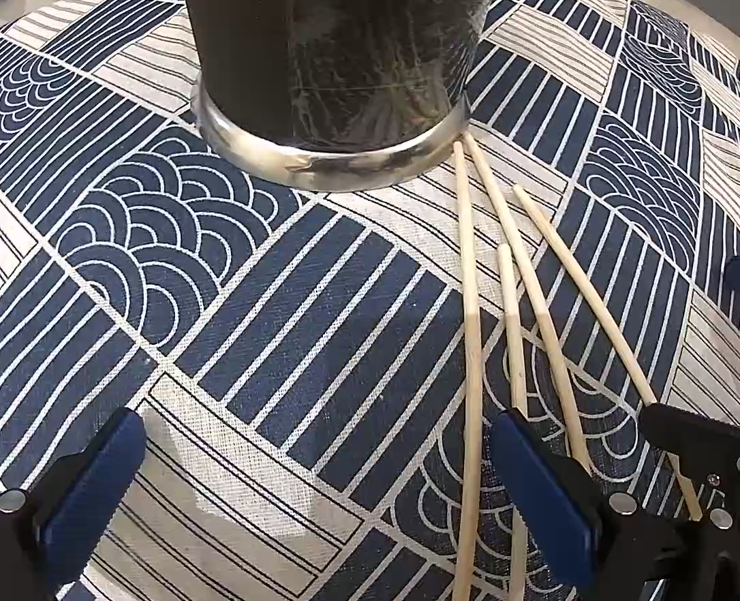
Input: Can you tell me whether the blue-and-white patterned cloth seen at 44,235 or the dark cylindrical holder seen at 330,10 is closer to the camera?
Output: the dark cylindrical holder
Input: Can you tell me whether pixel 421,275 or pixel 552,533 is closer to the camera?
Output: pixel 552,533
Input: Can you tell me whether pixel 515,178 or pixel 547,90 is closer to the camera?
Output: pixel 515,178
Input: Estimate how far from the lens pixel 454,287 is. Use centimeters. A rough figure will do. Spell it out.
Output: thirteen centimetres
Input: Pixel 368,134 closer than 20 centimetres to the lens? Reply YES or NO.
Output: YES
Input: Camera distance of pixel 74,181, in centimeters? A rough figure will do. Spell it out.
Output: thirteen centimetres
